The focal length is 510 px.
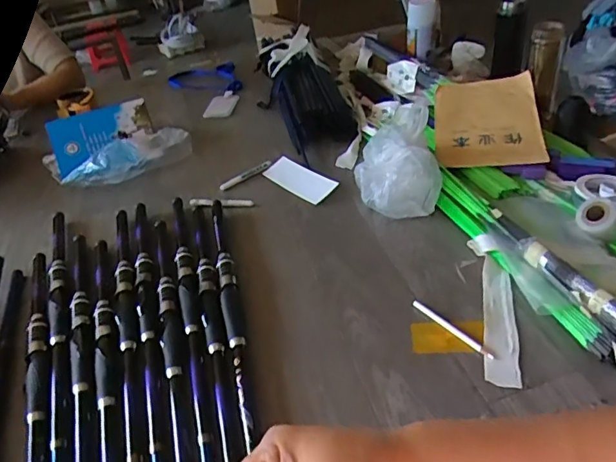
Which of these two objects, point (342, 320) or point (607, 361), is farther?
point (342, 320)

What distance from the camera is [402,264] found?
2.520 ft

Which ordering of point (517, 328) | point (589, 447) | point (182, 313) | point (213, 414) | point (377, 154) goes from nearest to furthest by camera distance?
point (589, 447) < point (213, 414) < point (517, 328) < point (182, 313) < point (377, 154)

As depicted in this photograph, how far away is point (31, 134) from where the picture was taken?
51.45 inches

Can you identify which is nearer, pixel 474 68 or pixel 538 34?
pixel 538 34

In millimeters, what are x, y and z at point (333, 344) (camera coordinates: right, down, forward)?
(33, 146, 661)

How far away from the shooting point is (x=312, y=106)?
1.100m

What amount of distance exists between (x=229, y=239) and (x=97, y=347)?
256 mm

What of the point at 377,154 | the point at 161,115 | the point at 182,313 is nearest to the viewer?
the point at 182,313

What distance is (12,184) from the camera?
3.625ft

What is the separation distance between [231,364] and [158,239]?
0.319m

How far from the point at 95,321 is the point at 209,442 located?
27.3 cm

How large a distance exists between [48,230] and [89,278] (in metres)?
0.198

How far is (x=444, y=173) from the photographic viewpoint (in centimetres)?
87.3

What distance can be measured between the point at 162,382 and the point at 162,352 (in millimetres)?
49

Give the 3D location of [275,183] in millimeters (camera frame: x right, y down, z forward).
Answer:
(-64, -94, 1010)

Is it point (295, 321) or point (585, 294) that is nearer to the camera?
point (585, 294)

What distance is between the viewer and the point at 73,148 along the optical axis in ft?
3.530

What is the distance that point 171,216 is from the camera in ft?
3.016

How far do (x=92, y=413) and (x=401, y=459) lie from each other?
0.440m

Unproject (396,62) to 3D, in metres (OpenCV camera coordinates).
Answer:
(0.207, -0.396, 1.199)

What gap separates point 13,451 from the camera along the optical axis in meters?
0.582

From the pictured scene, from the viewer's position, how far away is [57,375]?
2.140 ft
